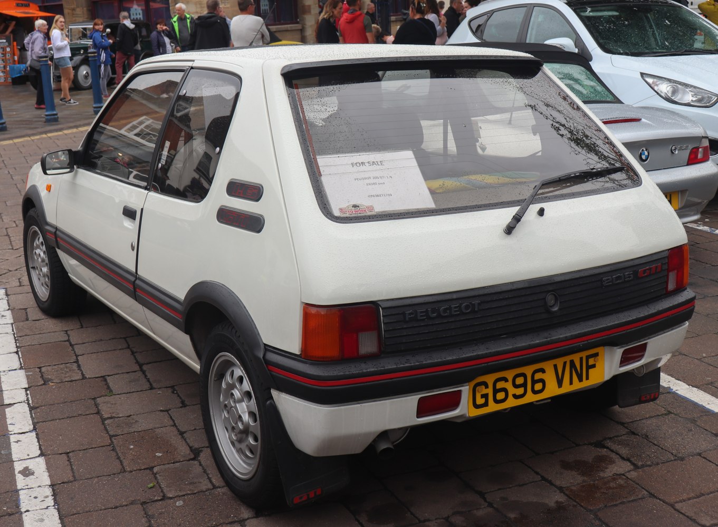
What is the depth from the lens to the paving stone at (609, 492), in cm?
309.0
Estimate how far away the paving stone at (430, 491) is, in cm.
313.9
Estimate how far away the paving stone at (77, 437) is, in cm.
371.1
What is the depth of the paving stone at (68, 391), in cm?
418.8
